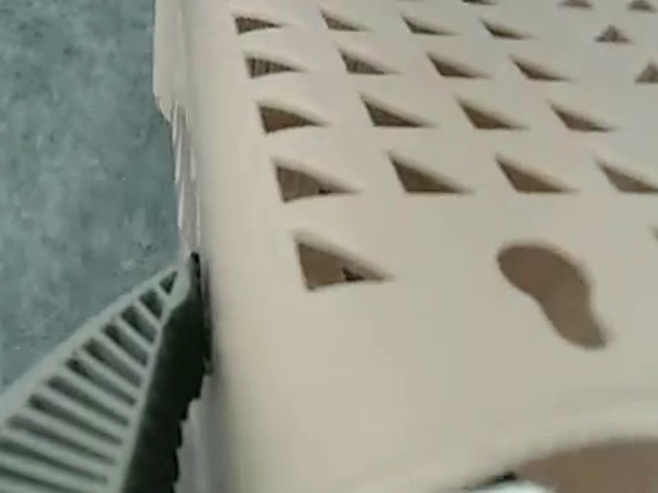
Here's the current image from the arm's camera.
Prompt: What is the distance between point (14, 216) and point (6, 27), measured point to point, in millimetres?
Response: About 56 mm

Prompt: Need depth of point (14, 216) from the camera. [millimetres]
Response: About 215 mm

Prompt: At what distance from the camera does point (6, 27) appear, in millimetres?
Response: About 221 mm

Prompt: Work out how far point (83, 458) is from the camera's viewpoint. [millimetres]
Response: About 90 mm

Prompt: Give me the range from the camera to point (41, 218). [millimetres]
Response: About 217 mm

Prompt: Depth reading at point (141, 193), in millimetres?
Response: About 225 mm

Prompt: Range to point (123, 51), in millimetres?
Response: About 230 mm

